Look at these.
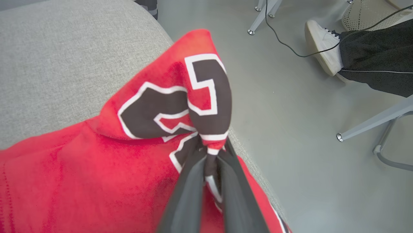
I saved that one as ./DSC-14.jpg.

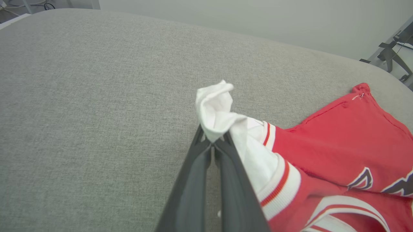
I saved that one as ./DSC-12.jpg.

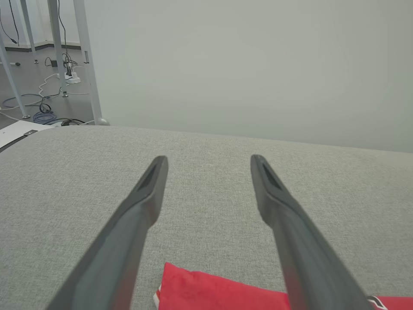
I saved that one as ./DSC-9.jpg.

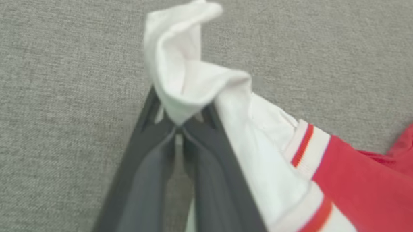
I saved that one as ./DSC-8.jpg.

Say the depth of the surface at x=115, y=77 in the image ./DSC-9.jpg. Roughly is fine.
608mm
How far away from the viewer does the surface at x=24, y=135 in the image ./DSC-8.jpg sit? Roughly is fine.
138mm
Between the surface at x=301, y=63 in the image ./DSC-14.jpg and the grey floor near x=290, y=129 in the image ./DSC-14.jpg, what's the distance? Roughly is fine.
518mm
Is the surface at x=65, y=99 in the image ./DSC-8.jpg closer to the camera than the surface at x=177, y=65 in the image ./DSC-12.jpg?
yes
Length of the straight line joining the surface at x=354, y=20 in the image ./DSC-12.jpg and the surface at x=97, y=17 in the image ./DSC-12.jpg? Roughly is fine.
852mm
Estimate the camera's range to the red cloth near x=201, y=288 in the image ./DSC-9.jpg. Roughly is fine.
187mm
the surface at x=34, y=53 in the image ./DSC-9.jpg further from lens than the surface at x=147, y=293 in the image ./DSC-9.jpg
yes
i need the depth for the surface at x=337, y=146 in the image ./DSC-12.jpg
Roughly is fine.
194mm
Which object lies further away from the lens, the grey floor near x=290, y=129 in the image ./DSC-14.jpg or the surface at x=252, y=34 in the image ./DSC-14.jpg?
the surface at x=252, y=34 in the image ./DSC-14.jpg
